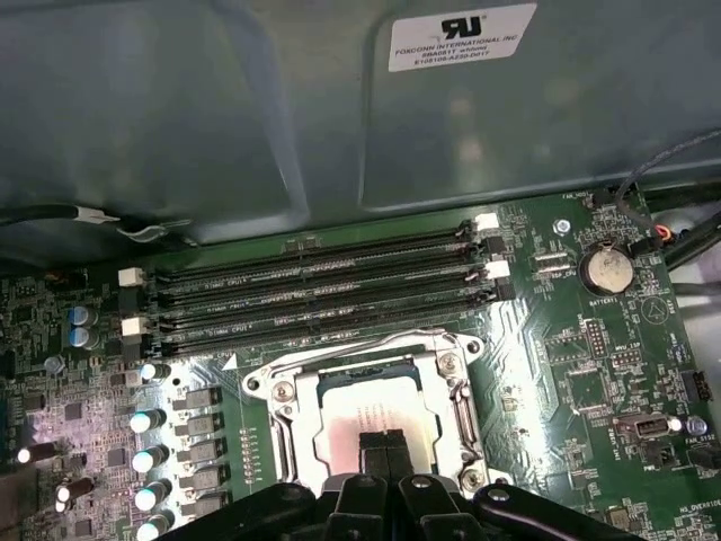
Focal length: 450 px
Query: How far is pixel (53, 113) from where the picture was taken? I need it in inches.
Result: About 4.0 in.
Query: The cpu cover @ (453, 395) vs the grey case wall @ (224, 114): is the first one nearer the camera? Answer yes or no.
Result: No.
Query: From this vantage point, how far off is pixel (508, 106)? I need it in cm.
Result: About 12.8 cm.
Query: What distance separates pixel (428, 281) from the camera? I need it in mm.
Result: About 194 mm.
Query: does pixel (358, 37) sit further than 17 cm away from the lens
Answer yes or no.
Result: No.
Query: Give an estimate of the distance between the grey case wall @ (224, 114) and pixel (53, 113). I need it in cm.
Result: About 3.8 cm.
